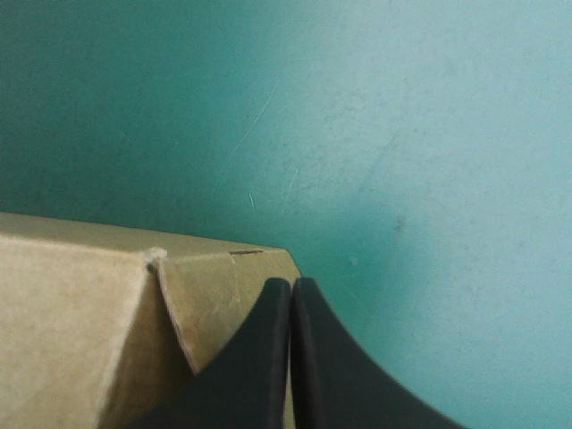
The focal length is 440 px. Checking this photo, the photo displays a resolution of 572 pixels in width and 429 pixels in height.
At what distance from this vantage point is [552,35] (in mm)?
258

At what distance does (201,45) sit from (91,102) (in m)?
0.09

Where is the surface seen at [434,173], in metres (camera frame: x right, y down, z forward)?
(0.090, -0.012, 0.267)

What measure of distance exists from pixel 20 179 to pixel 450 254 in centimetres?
29.8

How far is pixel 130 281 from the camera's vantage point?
4.03 inches

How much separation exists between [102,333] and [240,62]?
227 mm

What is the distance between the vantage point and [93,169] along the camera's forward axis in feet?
1.02

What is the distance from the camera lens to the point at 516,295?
10.09 inches

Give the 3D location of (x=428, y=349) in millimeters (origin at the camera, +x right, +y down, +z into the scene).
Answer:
(85, 93, 265)

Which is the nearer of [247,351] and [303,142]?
[247,351]

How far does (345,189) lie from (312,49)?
0.09 m

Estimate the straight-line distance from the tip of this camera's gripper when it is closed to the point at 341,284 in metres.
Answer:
0.16

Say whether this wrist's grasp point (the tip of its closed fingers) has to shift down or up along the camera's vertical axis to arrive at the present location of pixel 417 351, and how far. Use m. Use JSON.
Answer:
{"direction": "down", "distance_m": 0.062}

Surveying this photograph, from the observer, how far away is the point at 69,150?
1.032 ft

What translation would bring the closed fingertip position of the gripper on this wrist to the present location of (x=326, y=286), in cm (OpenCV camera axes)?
(2.5, 2.6, 15.5)

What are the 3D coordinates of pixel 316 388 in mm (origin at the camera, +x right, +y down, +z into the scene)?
(5, 31, 70)

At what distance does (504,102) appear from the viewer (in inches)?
10.29

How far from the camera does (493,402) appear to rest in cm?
25.7

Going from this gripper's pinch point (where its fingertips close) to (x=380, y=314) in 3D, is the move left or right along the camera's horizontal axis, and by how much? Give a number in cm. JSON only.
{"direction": "right", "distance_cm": 5.7}

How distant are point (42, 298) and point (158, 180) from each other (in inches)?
8.01

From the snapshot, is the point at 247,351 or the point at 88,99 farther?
the point at 88,99

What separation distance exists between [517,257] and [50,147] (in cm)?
31.5

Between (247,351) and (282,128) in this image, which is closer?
(247,351)

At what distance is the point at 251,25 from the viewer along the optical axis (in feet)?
0.96

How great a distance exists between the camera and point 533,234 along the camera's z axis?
256mm
